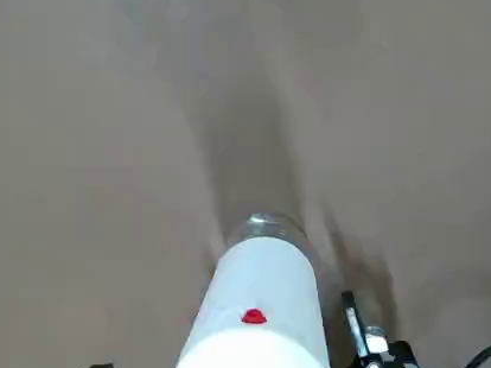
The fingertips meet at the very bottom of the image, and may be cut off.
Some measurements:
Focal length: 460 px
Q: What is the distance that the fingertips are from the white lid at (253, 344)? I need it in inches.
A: 0.5 inches
